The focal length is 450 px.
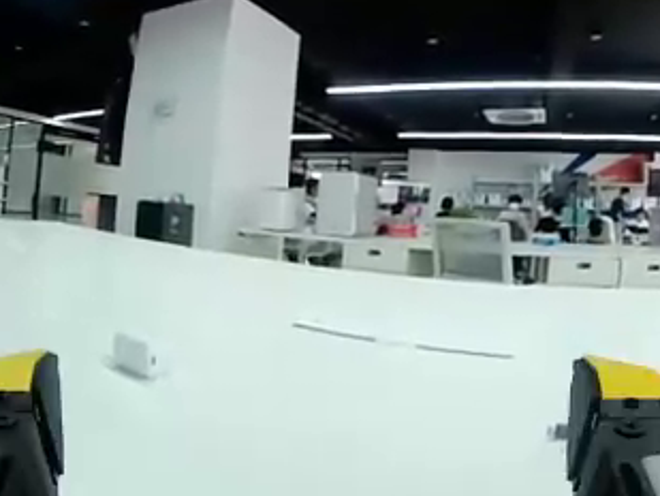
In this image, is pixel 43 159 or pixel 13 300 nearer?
pixel 13 300

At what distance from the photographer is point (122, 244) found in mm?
1342

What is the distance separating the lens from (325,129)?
5296 millimetres

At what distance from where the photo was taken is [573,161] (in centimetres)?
556.8

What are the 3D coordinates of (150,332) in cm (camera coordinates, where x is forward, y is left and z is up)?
(51.2, 21.4, -10.8)

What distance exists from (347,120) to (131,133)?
276.0cm

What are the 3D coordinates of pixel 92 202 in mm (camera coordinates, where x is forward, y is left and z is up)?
(3848, 2240, 366)

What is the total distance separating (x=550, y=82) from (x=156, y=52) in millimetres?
4204

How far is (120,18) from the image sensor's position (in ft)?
11.816

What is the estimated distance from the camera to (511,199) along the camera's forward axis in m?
5.511

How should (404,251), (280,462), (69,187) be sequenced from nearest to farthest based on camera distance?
1. (280,462)
2. (404,251)
3. (69,187)

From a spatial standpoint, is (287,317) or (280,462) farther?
(287,317)

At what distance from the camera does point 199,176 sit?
321.2 centimetres

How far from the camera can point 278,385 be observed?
15.95 inches

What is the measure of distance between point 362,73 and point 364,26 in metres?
1.149

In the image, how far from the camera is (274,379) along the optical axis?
0.420m

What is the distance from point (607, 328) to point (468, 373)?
0.322 meters

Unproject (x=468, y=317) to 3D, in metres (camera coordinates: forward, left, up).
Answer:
(0.727, -0.230, -0.121)

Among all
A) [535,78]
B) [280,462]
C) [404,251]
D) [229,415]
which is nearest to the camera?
[280,462]

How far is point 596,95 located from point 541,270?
373.9cm

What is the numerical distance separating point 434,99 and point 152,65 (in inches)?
126.24

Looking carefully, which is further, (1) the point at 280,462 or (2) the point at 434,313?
(2) the point at 434,313

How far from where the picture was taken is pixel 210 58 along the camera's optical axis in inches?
125.47
